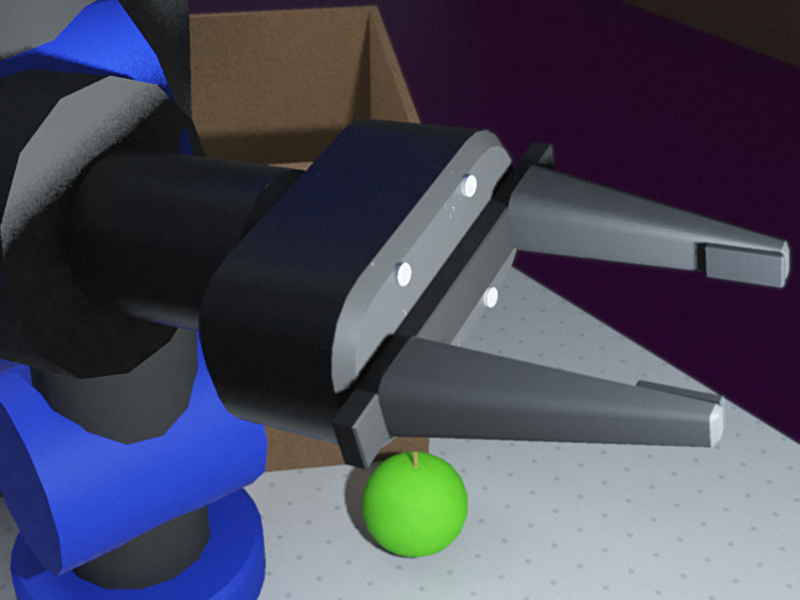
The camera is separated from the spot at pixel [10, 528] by 73 centimetres.
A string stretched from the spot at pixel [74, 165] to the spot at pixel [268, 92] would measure 61 centimetres.
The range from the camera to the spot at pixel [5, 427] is 59 centimetres.
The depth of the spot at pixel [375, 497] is 69 centimetres.
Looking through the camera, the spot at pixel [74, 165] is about 31 centimetres away.
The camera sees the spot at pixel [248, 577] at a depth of 66 centimetres.
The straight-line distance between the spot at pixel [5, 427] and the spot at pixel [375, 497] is 21 centimetres.
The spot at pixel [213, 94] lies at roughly 90 centimetres from the camera.
